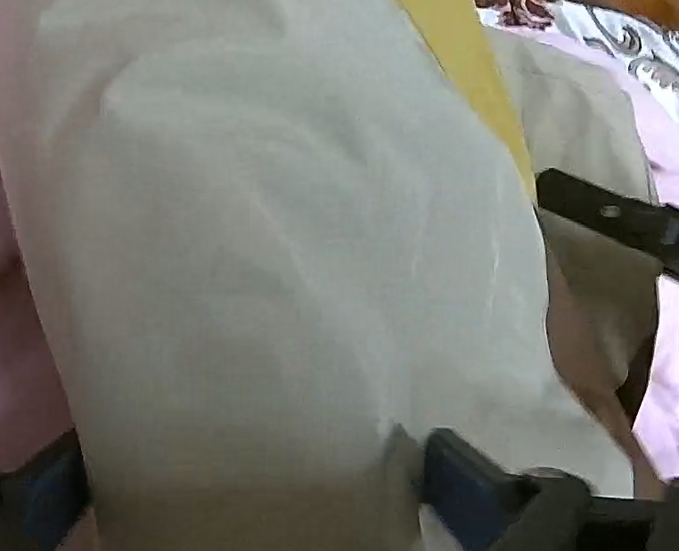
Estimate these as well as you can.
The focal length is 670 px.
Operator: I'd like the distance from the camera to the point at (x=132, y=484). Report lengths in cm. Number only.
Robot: 11.3
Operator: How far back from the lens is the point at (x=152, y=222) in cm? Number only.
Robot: 11.5
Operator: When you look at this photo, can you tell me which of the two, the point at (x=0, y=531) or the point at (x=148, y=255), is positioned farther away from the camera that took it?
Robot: point at (x=148, y=255)
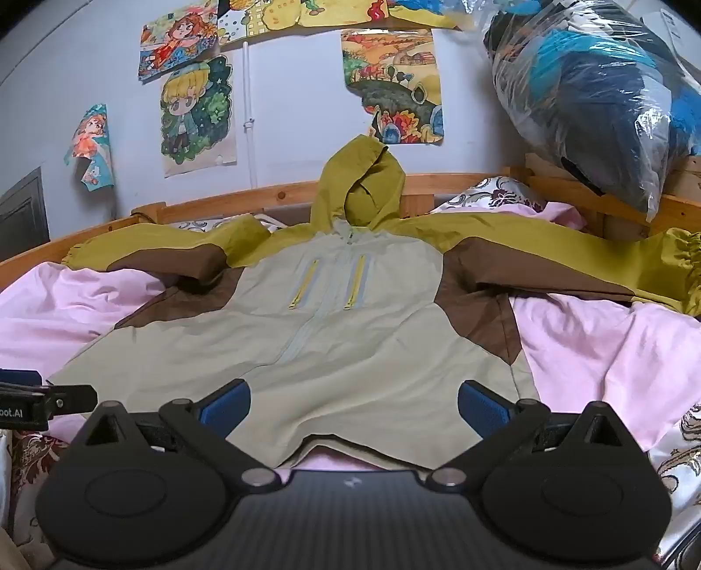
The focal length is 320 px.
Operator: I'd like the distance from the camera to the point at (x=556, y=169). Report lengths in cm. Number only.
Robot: 60.3
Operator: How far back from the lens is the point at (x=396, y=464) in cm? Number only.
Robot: 19.1
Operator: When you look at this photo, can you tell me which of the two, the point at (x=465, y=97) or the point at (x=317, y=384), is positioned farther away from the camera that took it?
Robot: point at (x=465, y=97)
